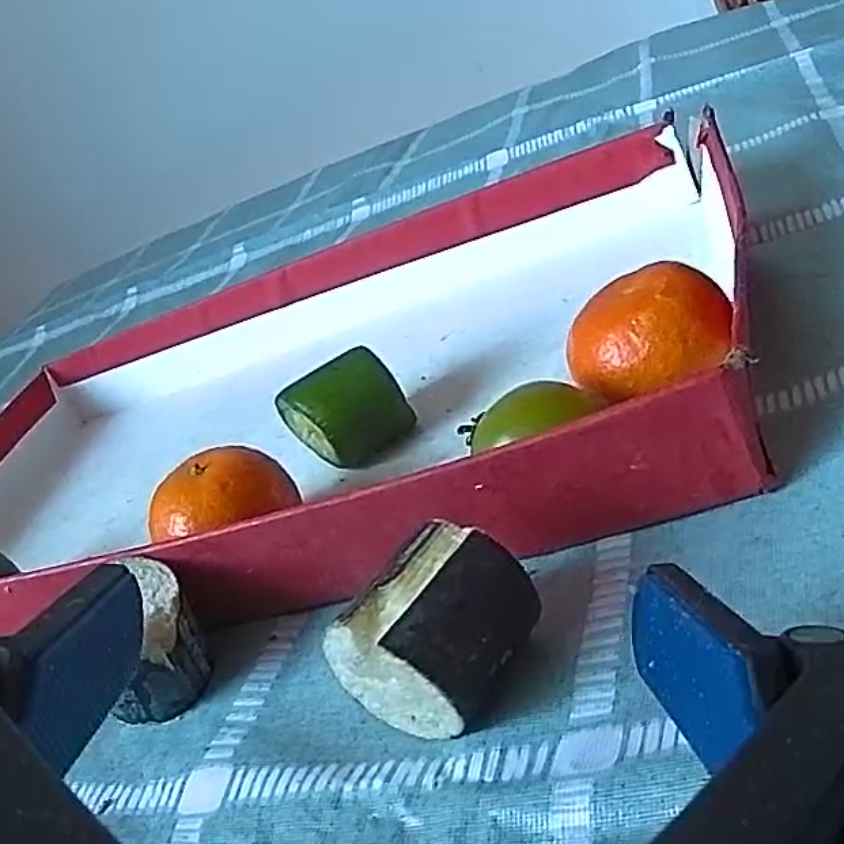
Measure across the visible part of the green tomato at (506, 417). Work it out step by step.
Physical size ≈ 3.0 cm
Opposite edges: (465, 433), (584, 388)
Size in pixels = √((584 - 465)² + (433 - 388)²) = 127 px
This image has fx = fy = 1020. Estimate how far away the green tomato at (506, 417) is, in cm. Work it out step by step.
Depth = focal length × physical size / size in pixels = 1020 × 3.0 / 127 = 24.1 cm
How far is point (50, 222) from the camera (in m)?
1.015
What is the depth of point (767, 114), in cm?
44.2
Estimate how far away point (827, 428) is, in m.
0.227
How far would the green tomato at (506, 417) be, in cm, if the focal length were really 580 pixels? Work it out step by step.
Depth = focal length × physical size / size in pixels = 580 × 3.0 / 127 = 13.7 cm
